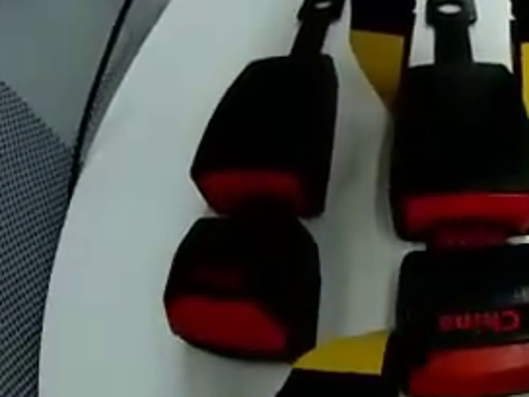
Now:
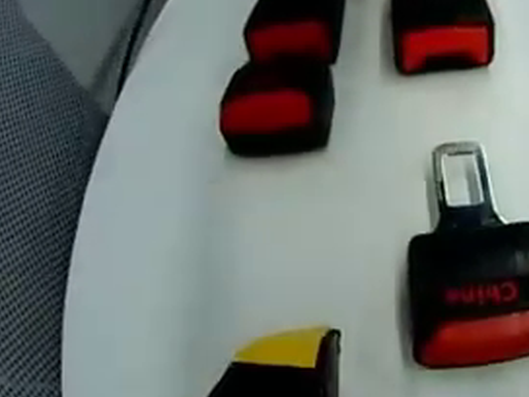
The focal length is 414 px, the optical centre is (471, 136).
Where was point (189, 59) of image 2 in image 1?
[145, 168]
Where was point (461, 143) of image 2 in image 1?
hidden
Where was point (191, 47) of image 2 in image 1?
[148, 149]
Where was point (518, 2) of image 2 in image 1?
out of view
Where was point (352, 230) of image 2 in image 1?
out of view
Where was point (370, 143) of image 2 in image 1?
hidden
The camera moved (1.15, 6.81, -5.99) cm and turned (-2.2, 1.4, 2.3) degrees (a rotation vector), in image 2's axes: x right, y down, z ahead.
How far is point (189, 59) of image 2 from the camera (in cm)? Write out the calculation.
Match in image 1: (145, 168)
Lens distortion: too large to triangulate
Estimated depth ≈ 22.3 cm
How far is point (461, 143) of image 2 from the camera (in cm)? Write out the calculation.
Match in image 1: hidden, so can't triangulate
Estimated depth ≈ 18.7 cm
